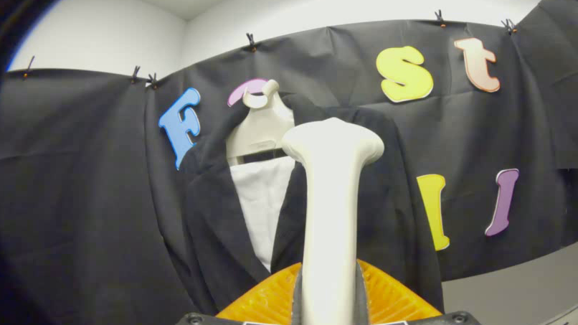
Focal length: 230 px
The upright white steamer at column 331, row 225 and the spot at column 280, row 289 sit about 51mm from each other.
In camera coordinates, the dark jacket at column 211, row 225 has a depth of 340mm.
From the viewpoint of this photo, the spot at column 176, row 161 is 935mm away.
